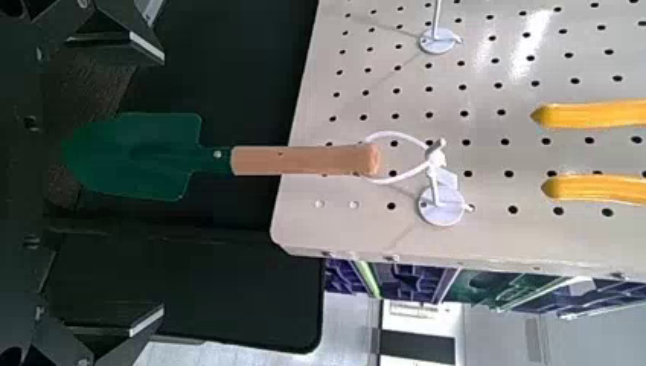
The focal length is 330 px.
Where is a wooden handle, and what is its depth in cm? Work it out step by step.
Pixel: (352, 159)
Edges: (232, 159), (378, 159)
Size in the image = 378 − 232 = 146 px
Actual size ≈ 8.8 cm
Depth = focal length × actual size ÷ size in the image = 330 × 8.8 ÷ 146 = 19.9 cm
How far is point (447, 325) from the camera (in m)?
1.759
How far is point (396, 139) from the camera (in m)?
0.285
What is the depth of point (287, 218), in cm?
27.5
